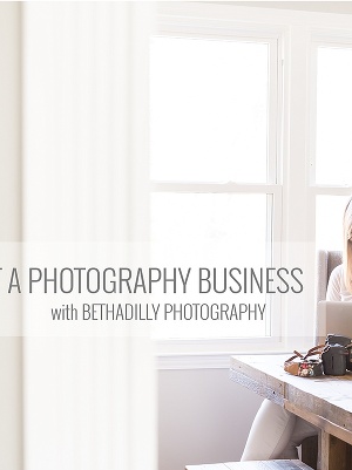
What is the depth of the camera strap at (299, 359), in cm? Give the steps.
Endpoints: (292, 375), (324, 343)
True size: about 13.1 cm
Size in pixels = sqrt((324 - 292)^2 + (375 - 343)^2) = 45 px
Focal length: about 1000 px
Distance from the camera = focal length * true size / size in pixels = 1000 * 13.1 / 45 = 291.1 cm
